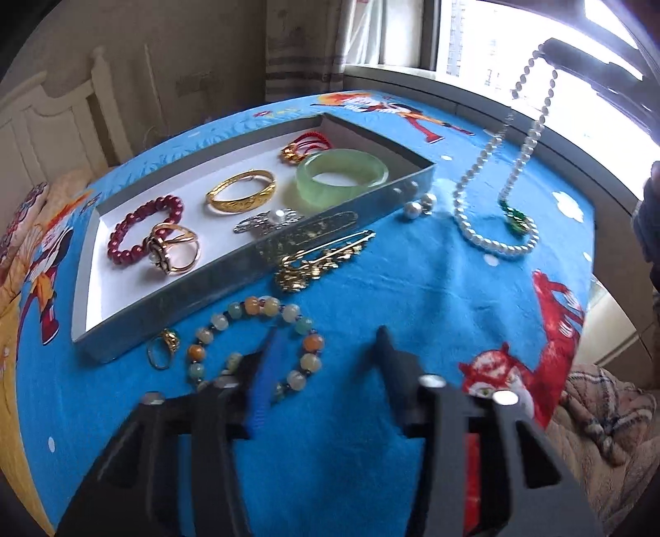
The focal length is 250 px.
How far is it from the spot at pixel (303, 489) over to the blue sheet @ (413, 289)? My estimate is 12.3cm.
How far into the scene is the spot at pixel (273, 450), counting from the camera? The camera is 9.1cm from the spot at pixel (273, 450).
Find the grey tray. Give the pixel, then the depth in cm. (248, 264), 13.6cm
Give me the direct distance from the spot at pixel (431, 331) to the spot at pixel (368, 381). Around 4.5cm, point to point.
